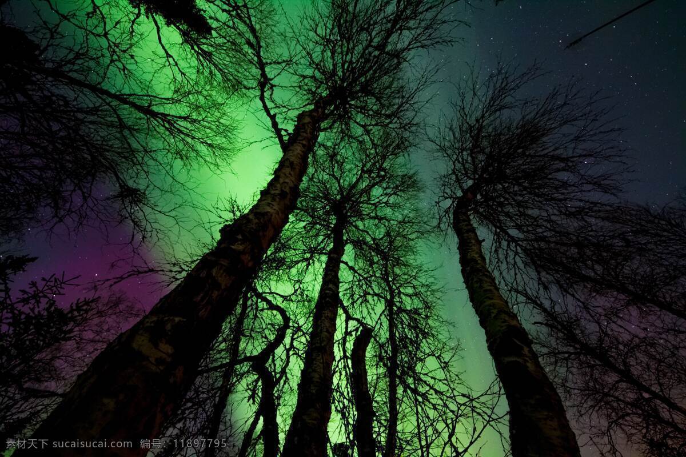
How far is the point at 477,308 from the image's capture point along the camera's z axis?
2580 mm

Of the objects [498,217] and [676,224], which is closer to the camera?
[498,217]

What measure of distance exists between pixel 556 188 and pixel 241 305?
595 cm

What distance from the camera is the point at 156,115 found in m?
3.39

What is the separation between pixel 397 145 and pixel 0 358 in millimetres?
9094

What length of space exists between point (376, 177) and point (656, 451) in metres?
8.03

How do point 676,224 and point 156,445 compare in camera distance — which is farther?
point 676,224

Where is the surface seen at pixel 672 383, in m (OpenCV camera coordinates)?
(6.56, 3.09, 4.62)

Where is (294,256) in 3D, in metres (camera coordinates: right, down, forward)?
(-1.13, 0.65, 5.43)

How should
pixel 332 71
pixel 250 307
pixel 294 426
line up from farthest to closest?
pixel 332 71 → pixel 250 307 → pixel 294 426

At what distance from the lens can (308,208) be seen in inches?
229

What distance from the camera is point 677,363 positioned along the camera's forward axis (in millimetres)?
4523

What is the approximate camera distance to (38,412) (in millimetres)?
4320

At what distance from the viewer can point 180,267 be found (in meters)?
3.72

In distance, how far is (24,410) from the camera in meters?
4.91

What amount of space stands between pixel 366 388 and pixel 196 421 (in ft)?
7.65

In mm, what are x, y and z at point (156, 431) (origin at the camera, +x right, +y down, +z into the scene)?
(-813, 885, 1015)

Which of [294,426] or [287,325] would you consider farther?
[287,325]

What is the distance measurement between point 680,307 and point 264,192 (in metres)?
8.70

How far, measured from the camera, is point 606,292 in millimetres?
4270

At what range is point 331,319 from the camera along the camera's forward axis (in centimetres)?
325

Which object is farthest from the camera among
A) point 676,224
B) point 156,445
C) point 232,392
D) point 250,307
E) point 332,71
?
point 676,224

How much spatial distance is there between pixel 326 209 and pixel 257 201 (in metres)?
3.70
